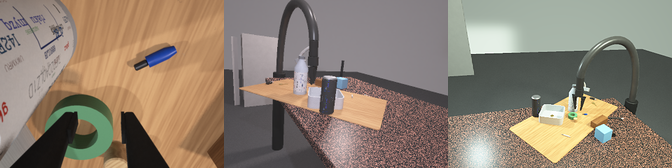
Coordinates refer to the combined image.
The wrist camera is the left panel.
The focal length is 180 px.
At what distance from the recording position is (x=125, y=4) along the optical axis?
0.433 ft

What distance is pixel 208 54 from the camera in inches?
5.81

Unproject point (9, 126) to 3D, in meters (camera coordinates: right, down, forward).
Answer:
(-0.027, 0.011, 0.048)

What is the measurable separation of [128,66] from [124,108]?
4.1 cm

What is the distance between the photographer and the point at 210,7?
0.437ft

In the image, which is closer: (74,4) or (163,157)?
(74,4)

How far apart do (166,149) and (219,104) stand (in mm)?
68

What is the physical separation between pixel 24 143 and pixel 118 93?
0.315ft

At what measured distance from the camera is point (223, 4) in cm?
13.3

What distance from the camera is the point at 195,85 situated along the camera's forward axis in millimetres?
159

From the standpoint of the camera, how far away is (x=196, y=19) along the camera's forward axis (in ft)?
0.448

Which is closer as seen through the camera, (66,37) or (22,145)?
(66,37)

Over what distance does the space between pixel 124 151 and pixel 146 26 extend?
0.114 metres

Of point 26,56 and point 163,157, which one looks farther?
point 163,157

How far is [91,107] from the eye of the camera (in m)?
0.147

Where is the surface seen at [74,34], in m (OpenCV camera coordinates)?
(-0.027, -0.035, 0.130)

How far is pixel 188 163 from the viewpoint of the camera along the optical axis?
0.197 metres
